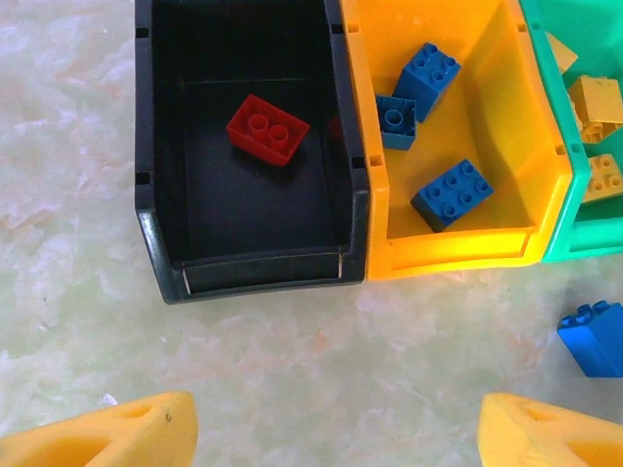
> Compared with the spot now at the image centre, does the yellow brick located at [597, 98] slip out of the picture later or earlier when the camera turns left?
earlier
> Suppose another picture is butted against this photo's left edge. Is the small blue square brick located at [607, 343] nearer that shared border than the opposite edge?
no
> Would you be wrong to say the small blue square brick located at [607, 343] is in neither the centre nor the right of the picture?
yes
